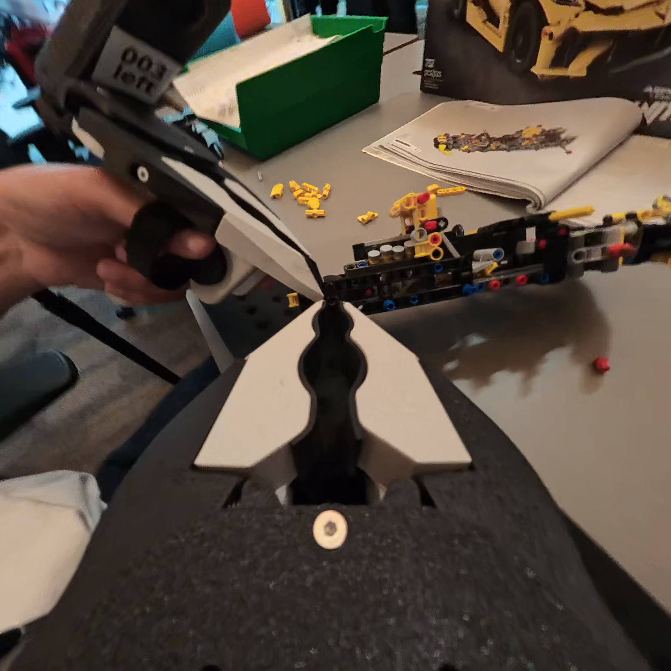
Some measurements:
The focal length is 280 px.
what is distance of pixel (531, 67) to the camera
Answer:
38.0 centimetres
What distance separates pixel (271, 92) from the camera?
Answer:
40.0 centimetres
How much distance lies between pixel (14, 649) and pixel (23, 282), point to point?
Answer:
18.3 centimetres
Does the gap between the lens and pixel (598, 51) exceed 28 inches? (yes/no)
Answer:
no
